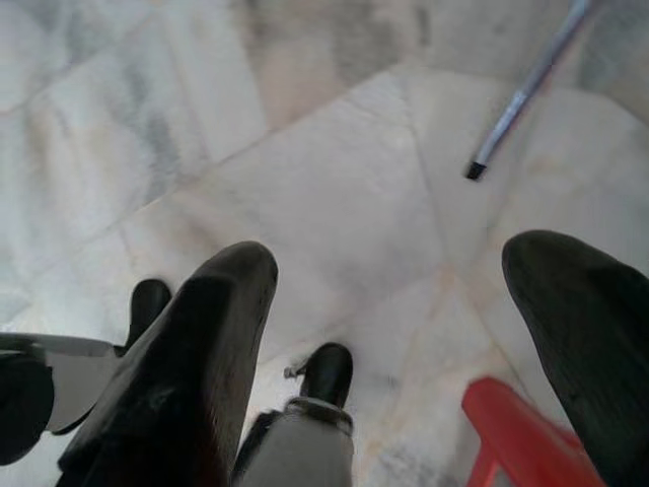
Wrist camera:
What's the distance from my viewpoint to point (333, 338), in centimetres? That's 64 cm.
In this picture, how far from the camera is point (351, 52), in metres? 0.66 m or so.
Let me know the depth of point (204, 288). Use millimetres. Somewhere near 71 mm.
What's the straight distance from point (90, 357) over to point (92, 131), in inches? About 17 in.
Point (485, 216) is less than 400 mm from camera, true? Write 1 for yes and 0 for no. 0
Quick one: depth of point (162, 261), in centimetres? It's roughly 66 cm from the lens.
